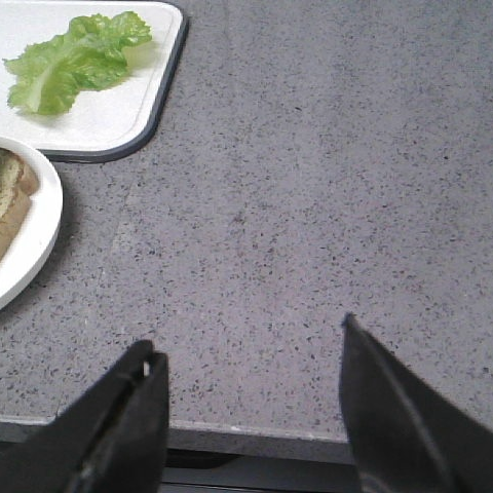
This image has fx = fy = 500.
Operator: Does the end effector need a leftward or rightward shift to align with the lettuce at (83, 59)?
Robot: Left.
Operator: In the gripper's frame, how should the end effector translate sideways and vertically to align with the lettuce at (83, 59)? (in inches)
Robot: Left: 5.7 in and up: 2.3 in.
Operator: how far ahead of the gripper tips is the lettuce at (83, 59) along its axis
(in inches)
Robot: Approximately 14.8 in.
